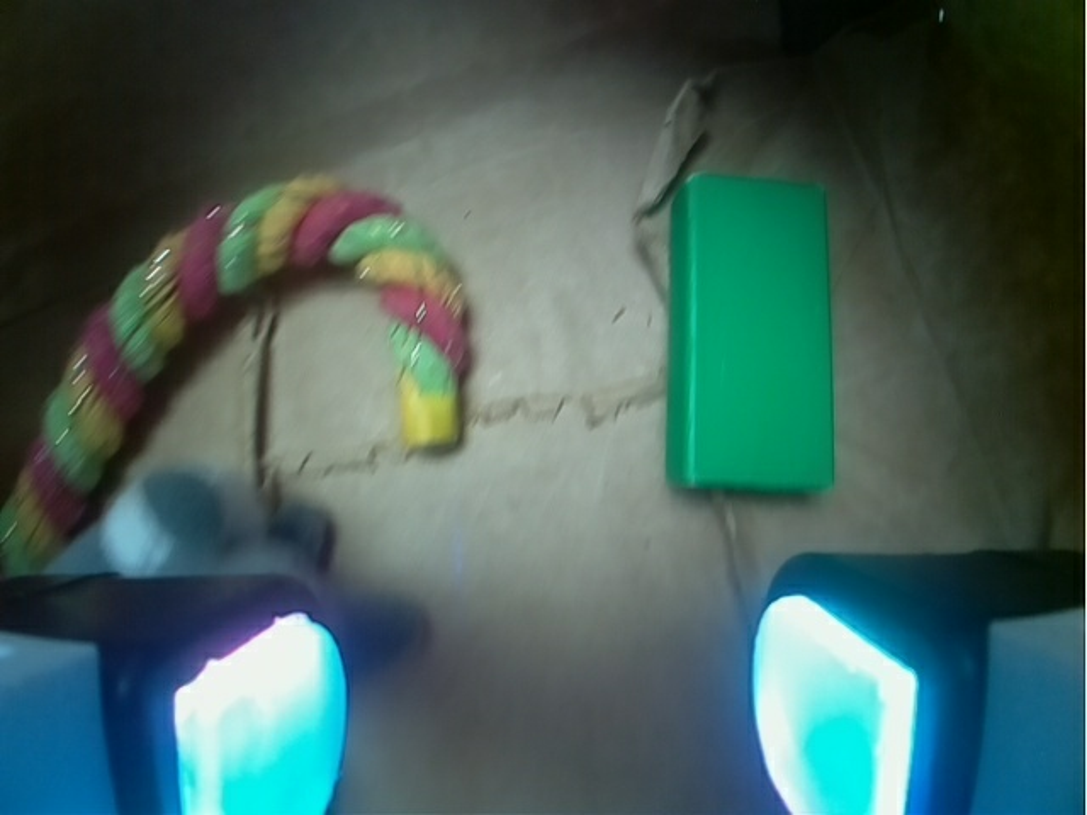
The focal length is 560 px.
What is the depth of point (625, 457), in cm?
12.5
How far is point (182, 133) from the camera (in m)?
0.130
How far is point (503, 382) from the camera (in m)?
0.130
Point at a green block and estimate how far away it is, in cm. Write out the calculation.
Pixel: (751, 333)
Opposite edges: (750, 179), (750, 491)
Size in the image = 491 - 179 = 312 px
Physical size: about 6.2 cm
Depth = focal length * physical size / size in the image = 560 * 6.2 / 312 = 11.1 cm
